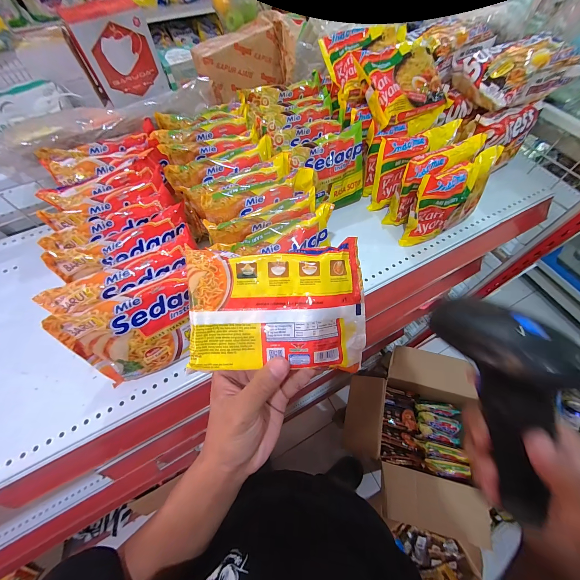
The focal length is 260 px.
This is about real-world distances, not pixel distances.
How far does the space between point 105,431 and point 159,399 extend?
0.057m

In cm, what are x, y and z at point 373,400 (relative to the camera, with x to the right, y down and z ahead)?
(26.5, 34.9, 80.3)

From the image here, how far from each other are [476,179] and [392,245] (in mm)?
132

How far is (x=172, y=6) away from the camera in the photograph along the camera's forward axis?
121.2cm

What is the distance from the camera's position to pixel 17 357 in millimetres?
328

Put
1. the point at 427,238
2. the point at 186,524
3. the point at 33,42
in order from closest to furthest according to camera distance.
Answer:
the point at 186,524
the point at 427,238
the point at 33,42

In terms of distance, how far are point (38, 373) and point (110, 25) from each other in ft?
1.980

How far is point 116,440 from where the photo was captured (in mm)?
290

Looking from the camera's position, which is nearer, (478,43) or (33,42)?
(478,43)

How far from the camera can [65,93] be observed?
19.41 inches

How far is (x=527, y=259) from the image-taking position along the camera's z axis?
0.529 meters

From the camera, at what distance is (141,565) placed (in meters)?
0.245

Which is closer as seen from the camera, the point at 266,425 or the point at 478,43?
the point at 266,425

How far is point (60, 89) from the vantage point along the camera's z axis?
489mm

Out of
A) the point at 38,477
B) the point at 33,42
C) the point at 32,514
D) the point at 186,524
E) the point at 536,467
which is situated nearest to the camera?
the point at 536,467

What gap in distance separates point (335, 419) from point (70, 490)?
41.50 inches

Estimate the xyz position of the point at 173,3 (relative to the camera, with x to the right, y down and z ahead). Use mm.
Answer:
(-543, -1343, 1210)

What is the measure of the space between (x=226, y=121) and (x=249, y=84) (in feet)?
0.492

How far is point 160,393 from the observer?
298 mm

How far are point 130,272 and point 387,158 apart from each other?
361mm

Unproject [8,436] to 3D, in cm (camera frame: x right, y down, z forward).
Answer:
(-30.0, 15.7, 27.8)

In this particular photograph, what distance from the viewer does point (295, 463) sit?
48.54 inches

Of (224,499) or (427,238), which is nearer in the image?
(224,499)
